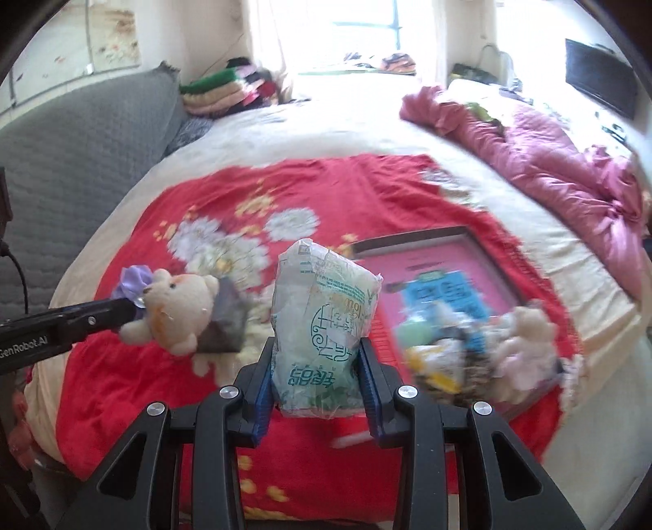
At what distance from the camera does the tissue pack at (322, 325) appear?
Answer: Approx. 99 mm.
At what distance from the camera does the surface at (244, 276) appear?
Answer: Approx. 394 mm.
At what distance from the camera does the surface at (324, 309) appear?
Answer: Approx. 102 mm.
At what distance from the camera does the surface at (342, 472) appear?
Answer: Approx. 198 mm.
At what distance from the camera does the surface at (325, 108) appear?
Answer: Approx. 1266 mm.
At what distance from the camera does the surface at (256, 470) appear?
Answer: Approx. 199 mm.
